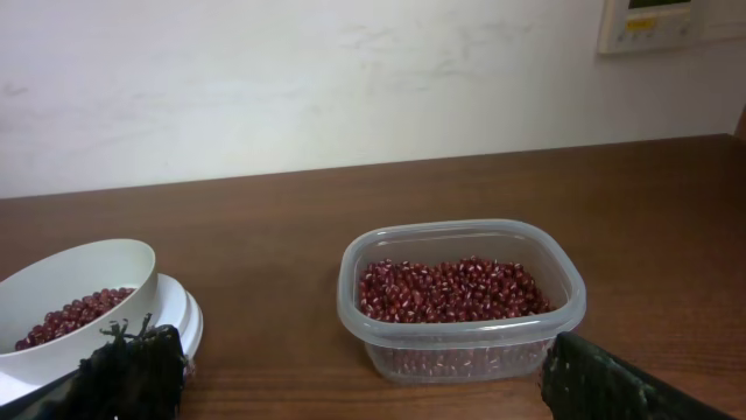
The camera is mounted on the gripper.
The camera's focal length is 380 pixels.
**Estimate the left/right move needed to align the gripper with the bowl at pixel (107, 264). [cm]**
22.7 cm to the left

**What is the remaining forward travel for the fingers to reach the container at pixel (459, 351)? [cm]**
10.5 cm

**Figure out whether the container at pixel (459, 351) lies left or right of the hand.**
right

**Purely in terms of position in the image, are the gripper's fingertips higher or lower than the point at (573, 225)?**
lower

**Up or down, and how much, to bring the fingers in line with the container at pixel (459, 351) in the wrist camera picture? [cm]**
10.6 cm down

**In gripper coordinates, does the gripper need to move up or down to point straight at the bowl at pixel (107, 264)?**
down

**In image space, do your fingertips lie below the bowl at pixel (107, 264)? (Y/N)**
Y

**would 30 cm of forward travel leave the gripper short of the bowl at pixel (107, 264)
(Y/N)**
N

